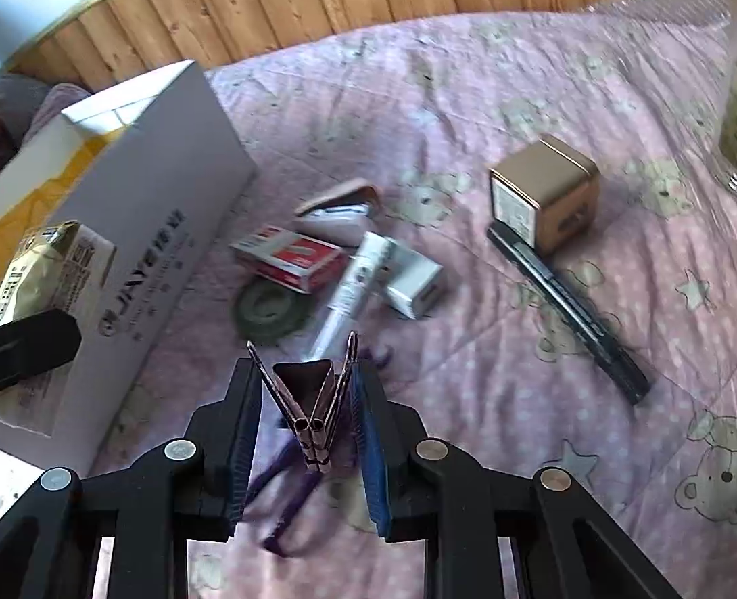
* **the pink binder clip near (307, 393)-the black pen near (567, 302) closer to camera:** pink binder clip
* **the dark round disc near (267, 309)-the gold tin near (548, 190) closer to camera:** gold tin
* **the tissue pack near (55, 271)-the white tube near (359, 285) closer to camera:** tissue pack
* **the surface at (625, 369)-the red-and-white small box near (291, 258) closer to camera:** surface at (625, 369)
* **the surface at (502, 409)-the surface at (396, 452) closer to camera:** surface at (396, 452)
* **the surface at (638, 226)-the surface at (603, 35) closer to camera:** surface at (638, 226)
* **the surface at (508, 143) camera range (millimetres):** 292
